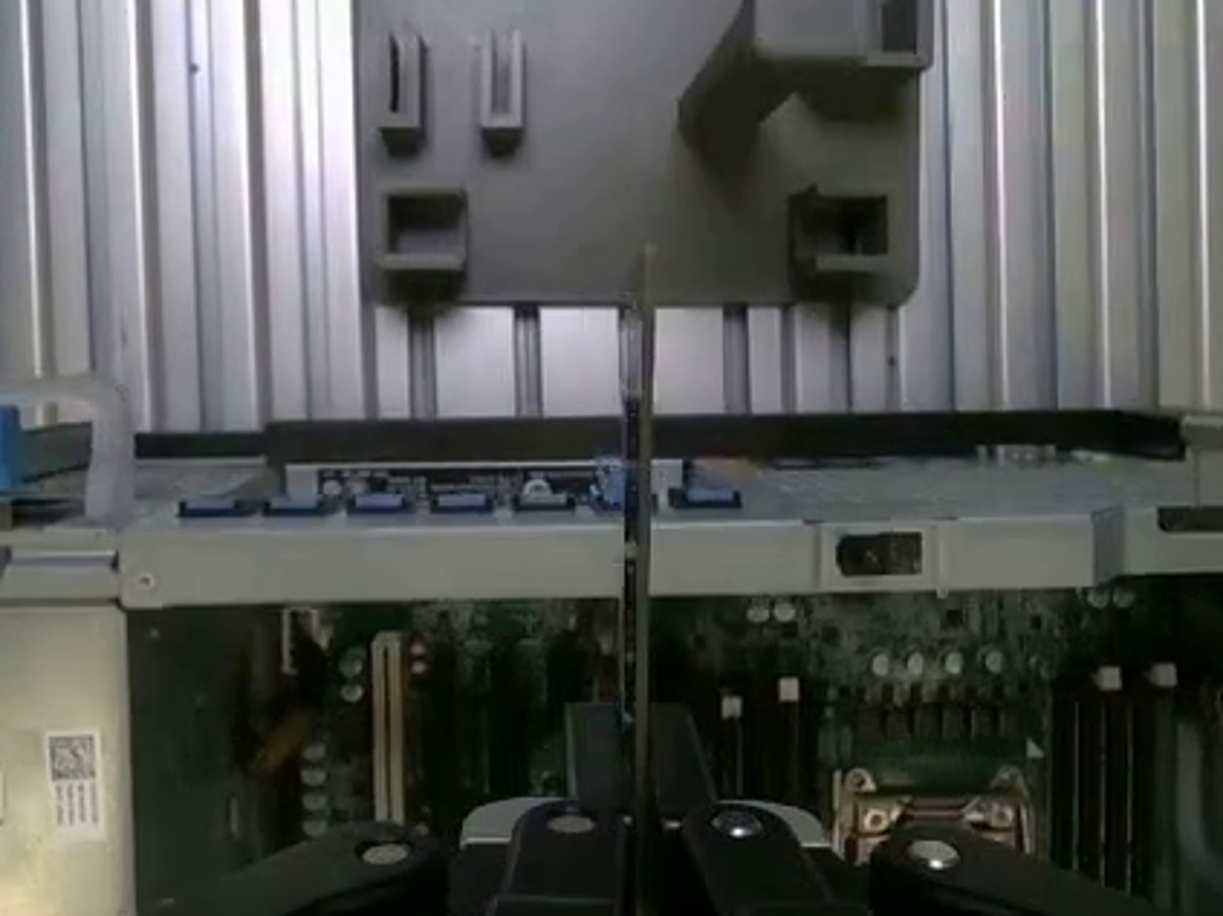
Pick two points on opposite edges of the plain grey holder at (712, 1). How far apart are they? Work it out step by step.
Real size ≈ 20.3 cm
Opposite edges: (357, 1), (932, 1)
Apparent size = 932 - 357 = 575 px
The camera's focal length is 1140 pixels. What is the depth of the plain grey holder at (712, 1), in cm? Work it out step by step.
Distance from the camera = focal length · real size / apparent size = 1140 · 20.3 / 575 = 40.2 cm
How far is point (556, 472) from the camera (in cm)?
41.0
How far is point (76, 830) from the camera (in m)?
0.260
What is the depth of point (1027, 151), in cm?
43.0
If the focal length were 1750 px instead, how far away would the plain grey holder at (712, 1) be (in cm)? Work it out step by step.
Distance from the camera = focal length · real size / apparent size = 1750 · 20.3 / 575 = 61.8 cm
